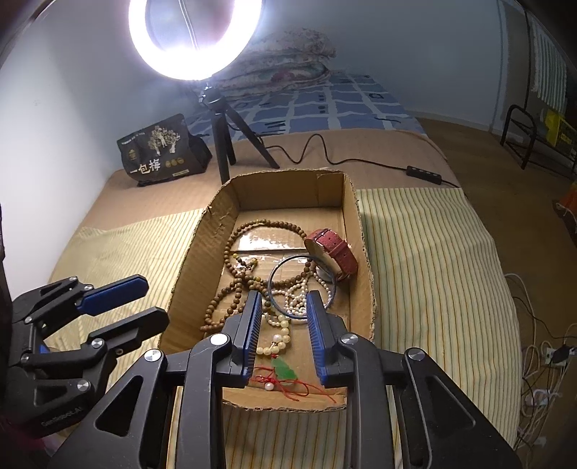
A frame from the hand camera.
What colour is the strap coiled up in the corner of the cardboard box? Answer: Dark red
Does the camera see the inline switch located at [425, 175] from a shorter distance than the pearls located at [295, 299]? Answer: no
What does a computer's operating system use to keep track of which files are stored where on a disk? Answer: A file system
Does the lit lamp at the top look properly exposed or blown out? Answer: Blown out to white
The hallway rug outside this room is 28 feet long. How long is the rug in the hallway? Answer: The hallway rug is 28 feet long.
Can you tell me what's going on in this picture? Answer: Black and blue robot grippers reach towards an open cardboard box of beads and other accessories on a striped cloth, with a lit ring light on a tripod behind it.
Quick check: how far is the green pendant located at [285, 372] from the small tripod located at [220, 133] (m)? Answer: about 0.346 m
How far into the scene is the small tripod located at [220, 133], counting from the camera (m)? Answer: about 0.325 m
